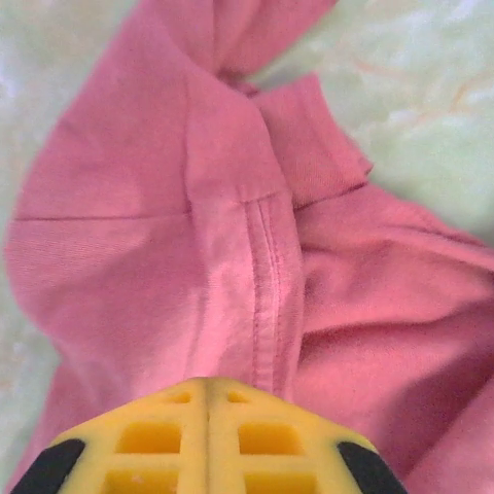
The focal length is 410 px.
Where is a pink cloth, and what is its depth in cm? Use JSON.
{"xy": [202, 231], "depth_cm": 13.8}
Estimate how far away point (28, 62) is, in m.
0.206
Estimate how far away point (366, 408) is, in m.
0.145
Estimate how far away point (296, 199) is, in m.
0.147
